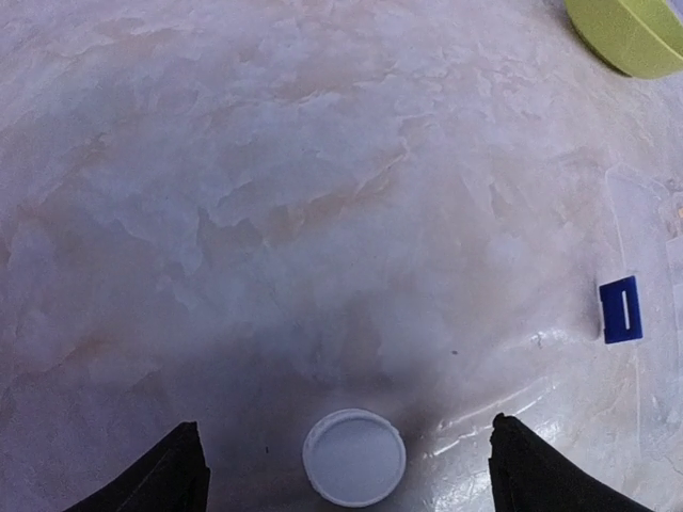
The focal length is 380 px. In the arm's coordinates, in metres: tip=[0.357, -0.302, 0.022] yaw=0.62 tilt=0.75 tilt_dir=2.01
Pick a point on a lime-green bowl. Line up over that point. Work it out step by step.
Lime-green bowl: at (636, 34)
Spot straight below the gripper: (344, 439)
Gap right in the image: about 0.167 m
Gap up in the image: about 0.179 m
Image right, in the arm's axes = (cos(yaw), sin(yaw)) = (cos(0.62), sin(0.62)) = (0.814, 0.581)
Image up, in the arm's axes = (-sin(yaw), cos(yaw)) = (-0.581, 0.814)
Move = gap right * image right + gap up * image up = 0.167 * (0.814, 0.581) + 0.179 * (-0.581, 0.814) = (0.032, 0.243) m
Target = tip + move = (0.357, -0.302) + (0.032, 0.243) = (0.389, -0.059) m
Distance to move = sqrt(0.032^2 + 0.243^2) = 0.245 m
Lined up to begin with (within 0.02 m)? 0.245 >= 0.02, so no
